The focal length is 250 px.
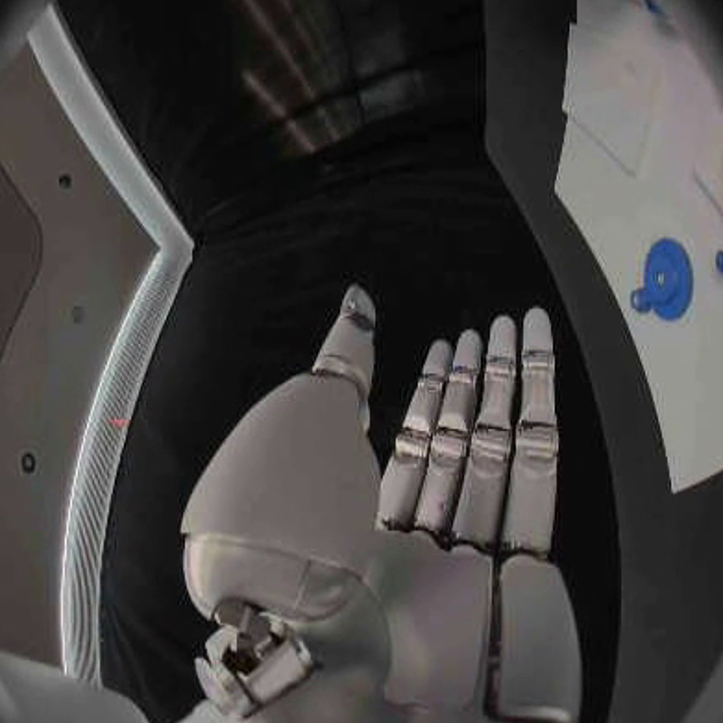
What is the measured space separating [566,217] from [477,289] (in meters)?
0.472

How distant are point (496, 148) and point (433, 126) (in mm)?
665

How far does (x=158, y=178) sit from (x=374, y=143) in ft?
4.614

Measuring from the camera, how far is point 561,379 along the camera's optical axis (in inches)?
21.02

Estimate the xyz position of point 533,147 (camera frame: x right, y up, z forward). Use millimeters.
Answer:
(265, 272, 286)

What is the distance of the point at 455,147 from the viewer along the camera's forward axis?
95.3cm

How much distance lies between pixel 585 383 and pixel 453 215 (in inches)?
25.93

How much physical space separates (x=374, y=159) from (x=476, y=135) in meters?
0.479

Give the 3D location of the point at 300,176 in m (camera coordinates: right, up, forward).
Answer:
(-0.321, 0.793, 1.193)

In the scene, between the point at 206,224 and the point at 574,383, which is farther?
the point at 206,224

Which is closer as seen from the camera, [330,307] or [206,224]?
[330,307]

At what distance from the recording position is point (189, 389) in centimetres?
93.7

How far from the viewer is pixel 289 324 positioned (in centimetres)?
89.3

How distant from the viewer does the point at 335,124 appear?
973 mm

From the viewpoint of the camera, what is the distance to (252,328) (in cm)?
95.0

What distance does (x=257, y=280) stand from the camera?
1071 mm

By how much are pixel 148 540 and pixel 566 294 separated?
4.603ft

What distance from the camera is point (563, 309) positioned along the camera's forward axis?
0.603 metres

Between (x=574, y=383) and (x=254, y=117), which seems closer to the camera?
(x=574, y=383)

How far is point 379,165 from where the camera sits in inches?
42.04

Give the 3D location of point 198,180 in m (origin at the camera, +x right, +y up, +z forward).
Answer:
(-0.989, 0.910, 1.215)

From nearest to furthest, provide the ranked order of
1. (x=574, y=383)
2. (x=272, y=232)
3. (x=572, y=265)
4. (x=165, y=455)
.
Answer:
(x=572, y=265)
(x=574, y=383)
(x=165, y=455)
(x=272, y=232)

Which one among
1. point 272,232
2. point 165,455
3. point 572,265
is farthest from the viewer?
point 272,232
